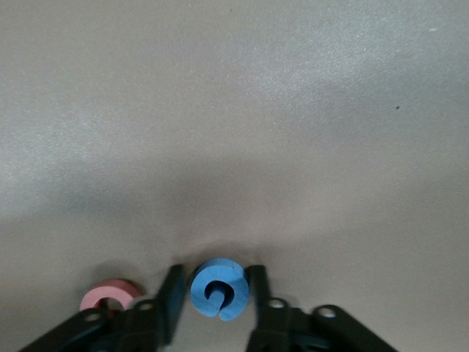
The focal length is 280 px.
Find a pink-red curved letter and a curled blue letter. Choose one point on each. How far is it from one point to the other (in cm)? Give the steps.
Pink-red curved letter: at (112, 293), depth ≈ 14.8 cm
Curled blue letter: at (219, 289), depth ≈ 14.9 cm
Gap across the image ≈ 5.6 cm
Depth gap = 14.9 − 14.8 = 0.1 cm
Distance = √(gap across the image² + depth gap²) = √(5.6² + 0.1²) = 5.6 cm
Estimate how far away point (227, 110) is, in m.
0.14
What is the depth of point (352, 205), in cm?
14.8
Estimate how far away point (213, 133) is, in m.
0.14
